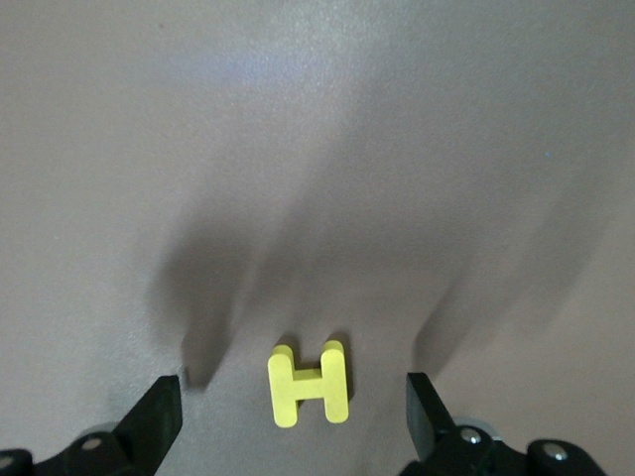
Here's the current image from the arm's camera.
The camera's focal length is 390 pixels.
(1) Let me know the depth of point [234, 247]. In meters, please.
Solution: 0.145
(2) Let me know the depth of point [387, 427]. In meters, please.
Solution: 0.161
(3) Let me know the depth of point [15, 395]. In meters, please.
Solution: 0.155
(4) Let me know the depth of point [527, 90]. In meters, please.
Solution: 0.136
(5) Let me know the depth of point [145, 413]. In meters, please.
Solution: 0.121
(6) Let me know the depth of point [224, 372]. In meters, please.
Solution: 0.155
